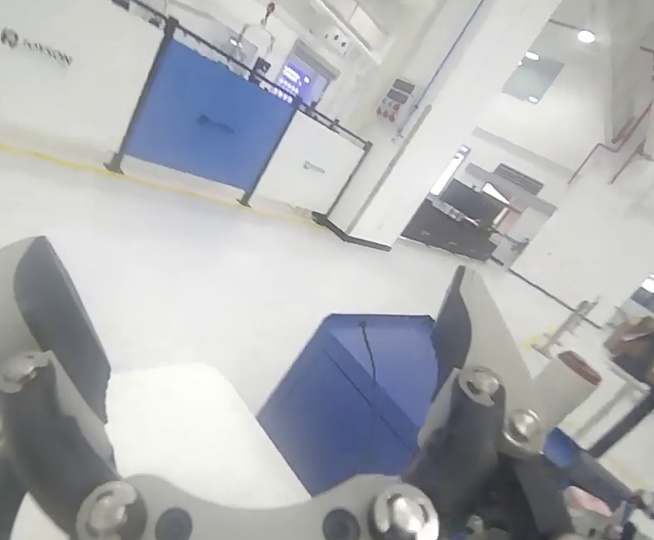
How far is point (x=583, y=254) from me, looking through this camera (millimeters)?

I'd estimate 7747 millimeters.

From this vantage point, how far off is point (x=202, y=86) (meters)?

I'd estimate 2.911 meters.

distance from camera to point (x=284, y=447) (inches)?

Roughly 25.4 inches.

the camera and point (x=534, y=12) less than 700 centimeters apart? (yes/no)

Yes.

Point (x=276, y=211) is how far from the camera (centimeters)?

It's roughly 445.4 centimeters from the lens.

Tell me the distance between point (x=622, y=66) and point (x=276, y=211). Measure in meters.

Straight line: 6.382 meters.

